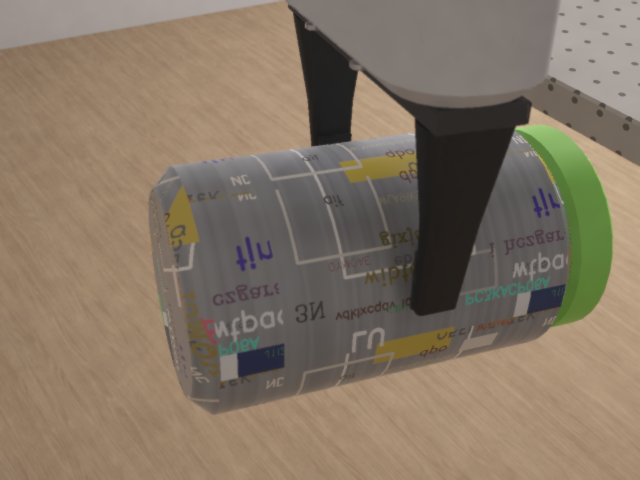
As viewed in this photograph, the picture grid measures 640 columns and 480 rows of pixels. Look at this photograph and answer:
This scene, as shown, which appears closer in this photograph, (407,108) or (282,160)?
(407,108)

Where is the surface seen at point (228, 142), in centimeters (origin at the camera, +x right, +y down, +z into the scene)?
(-24.2, -25.8, 213.6)

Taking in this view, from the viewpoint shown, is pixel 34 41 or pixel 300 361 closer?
pixel 300 361

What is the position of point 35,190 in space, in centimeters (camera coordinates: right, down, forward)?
(-69.8, -12.1, 197.9)

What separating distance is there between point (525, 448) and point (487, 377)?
164 mm

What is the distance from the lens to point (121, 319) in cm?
164.8

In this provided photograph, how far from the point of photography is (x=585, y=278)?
24.3 centimetres

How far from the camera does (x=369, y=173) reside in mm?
226

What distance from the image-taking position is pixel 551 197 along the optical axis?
0.234 m

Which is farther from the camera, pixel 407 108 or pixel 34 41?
pixel 34 41

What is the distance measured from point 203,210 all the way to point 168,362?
4.589 ft

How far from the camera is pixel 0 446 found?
1416 millimetres

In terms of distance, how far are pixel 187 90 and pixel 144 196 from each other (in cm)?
50.4

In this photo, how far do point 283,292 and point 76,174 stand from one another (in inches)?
75.84

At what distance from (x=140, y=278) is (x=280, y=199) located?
157.4 cm

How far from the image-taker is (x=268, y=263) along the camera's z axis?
20.7cm

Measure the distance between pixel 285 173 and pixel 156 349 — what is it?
1.418 m

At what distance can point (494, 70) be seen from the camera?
0.167 metres

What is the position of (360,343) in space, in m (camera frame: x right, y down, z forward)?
(0.011, 0.028, 0.221)

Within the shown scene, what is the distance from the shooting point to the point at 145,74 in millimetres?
2412

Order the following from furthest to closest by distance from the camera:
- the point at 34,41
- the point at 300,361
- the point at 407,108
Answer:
the point at 34,41 > the point at 300,361 > the point at 407,108

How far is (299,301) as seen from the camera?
209 millimetres

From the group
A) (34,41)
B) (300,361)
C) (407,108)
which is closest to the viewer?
(407,108)
